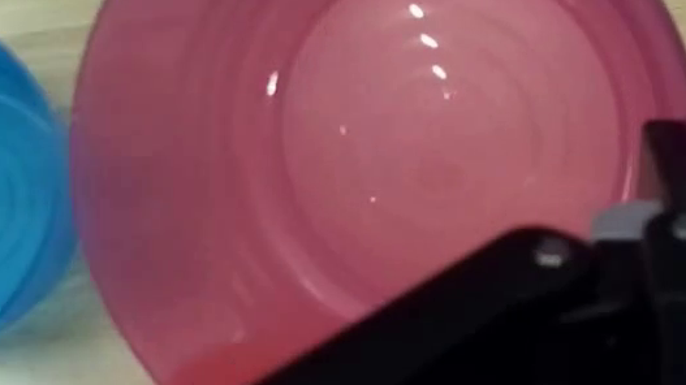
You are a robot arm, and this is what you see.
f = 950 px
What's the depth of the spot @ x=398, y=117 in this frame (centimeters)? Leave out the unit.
21
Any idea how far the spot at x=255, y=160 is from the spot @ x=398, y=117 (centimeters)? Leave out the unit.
3
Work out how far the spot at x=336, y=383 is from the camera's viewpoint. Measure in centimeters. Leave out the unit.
10
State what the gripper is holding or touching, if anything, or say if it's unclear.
unclear from this view
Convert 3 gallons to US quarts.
3 gallons is 12 US quarts.
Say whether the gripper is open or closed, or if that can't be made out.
can't tell clearly
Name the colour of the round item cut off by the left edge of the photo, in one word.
blue
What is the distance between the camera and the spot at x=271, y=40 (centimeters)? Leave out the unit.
21
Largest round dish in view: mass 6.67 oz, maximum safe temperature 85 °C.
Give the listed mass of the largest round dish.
6.67 oz
